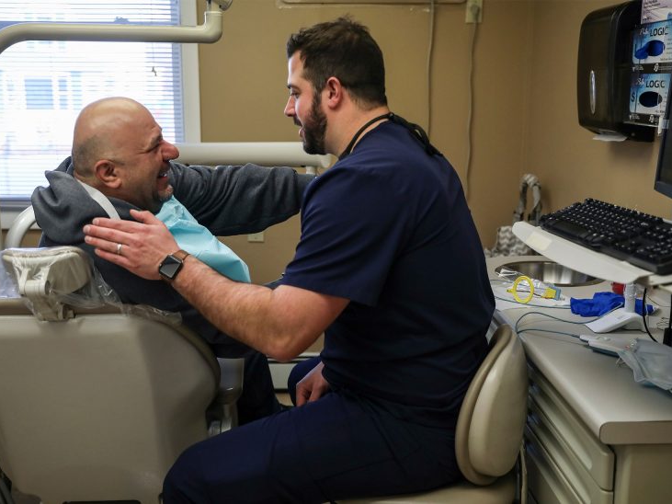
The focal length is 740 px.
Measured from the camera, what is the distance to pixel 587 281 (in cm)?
209

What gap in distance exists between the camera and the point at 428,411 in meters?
1.39

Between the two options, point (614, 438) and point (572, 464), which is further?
point (572, 464)

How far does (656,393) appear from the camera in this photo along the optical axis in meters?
1.26

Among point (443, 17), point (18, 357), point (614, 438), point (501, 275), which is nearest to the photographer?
point (614, 438)

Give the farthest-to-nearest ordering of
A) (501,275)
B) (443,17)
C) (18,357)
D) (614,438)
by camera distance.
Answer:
(443,17), (501,275), (18,357), (614,438)

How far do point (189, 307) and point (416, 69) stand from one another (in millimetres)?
1927

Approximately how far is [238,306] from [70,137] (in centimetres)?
223

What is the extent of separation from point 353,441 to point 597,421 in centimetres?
44

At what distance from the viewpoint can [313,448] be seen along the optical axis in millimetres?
1355

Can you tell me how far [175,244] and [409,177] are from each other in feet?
1.53

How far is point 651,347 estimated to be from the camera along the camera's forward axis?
1.36 metres

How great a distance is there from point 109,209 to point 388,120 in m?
0.59

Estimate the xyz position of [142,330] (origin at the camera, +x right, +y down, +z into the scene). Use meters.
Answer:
(-0.35, 0.14, 1.35)

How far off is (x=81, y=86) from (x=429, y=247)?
2341mm

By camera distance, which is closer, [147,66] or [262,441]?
[262,441]

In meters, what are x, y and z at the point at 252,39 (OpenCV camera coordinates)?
(-0.35, -0.88, 3.06)

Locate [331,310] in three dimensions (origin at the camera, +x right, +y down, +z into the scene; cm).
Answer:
(-1, 10, 129)

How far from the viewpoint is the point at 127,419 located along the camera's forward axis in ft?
4.64

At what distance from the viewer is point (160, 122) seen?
321 centimetres

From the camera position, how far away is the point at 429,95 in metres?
3.13

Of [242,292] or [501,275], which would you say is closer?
[242,292]

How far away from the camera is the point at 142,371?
4.51ft
